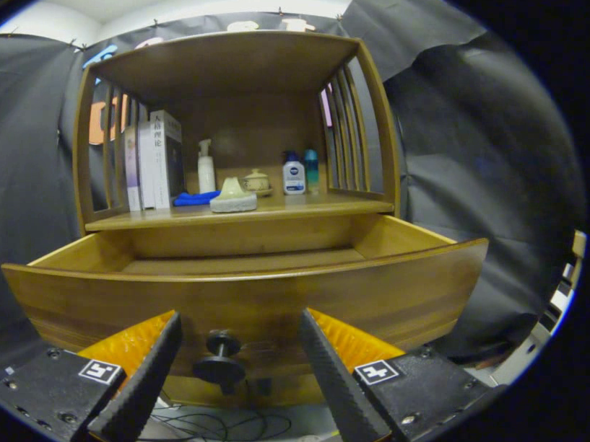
| the wooden drawer at pixel x=245, y=299 camera range | 5.6 inches |
| camera range to the countertop at pixel x=326, y=207 | 14.4 inches |
| distance camera to the small lidded jar at pixel x=256, y=180 | 22.8 inches |
| measured distance the small lidded jar at pixel x=256, y=180 to the blue cloth at pixel x=194, y=197 | 6.6 inches |
| depth to the surface at x=193, y=250 | 17.3 inches |
| the white spray bottle at pixel x=206, y=166 observed depth | 22.8 inches |
| farther from viewpoint the top shelf at pixel x=232, y=54 vs the blue cloth at pixel x=194, y=197 | the blue cloth |
| viewer distance to the surface at x=391, y=230 | 13.8 inches |
